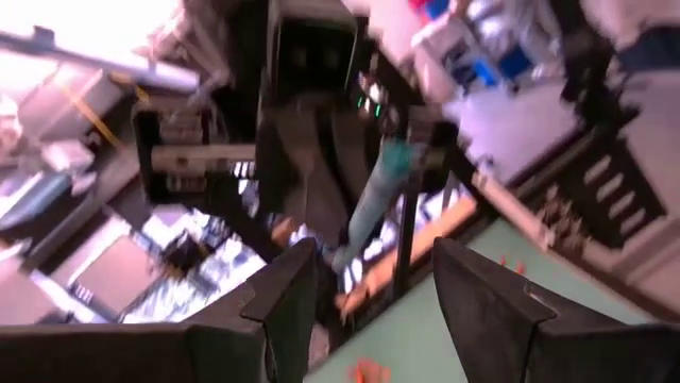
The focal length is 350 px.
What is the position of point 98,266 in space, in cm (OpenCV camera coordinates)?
(-243.1, 71.5, 338.2)

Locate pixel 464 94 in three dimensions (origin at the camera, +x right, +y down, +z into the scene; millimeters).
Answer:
(1196, -983, 3369)

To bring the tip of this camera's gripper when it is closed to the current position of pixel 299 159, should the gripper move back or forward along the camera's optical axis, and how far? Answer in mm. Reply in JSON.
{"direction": "forward", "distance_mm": 72}

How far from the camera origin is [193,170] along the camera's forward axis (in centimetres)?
20.1

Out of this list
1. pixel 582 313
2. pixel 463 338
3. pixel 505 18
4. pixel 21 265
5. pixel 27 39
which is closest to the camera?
pixel 582 313

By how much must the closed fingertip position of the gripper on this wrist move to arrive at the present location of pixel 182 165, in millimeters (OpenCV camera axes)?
(-103, -36, 89)

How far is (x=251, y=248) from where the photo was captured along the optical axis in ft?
1.850

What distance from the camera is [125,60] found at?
7.377ft

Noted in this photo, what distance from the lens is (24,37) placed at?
1.496m

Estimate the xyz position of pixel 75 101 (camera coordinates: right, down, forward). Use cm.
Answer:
(-244.7, -84.9, 311.7)

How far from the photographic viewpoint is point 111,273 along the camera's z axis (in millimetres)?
3403

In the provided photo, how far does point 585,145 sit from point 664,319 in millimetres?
308

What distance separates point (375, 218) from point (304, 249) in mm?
55

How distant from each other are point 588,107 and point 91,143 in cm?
394.8

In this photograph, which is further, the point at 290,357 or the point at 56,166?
the point at 56,166

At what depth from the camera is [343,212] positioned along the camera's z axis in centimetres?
15.7

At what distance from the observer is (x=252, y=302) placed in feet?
0.216

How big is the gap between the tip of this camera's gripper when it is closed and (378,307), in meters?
0.592

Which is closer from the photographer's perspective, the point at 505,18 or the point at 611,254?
the point at 611,254

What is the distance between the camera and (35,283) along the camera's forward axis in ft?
10.774

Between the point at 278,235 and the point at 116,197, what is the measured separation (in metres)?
3.506

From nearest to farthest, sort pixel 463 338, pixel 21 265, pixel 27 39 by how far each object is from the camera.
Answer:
pixel 463 338 → pixel 27 39 → pixel 21 265

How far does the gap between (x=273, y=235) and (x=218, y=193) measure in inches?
14.92

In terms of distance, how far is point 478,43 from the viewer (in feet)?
9.439

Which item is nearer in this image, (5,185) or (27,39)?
(27,39)

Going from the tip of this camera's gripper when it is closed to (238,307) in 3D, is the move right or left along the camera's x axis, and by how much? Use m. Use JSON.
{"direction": "left", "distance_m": 0.029}

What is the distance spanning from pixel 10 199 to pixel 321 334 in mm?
3755
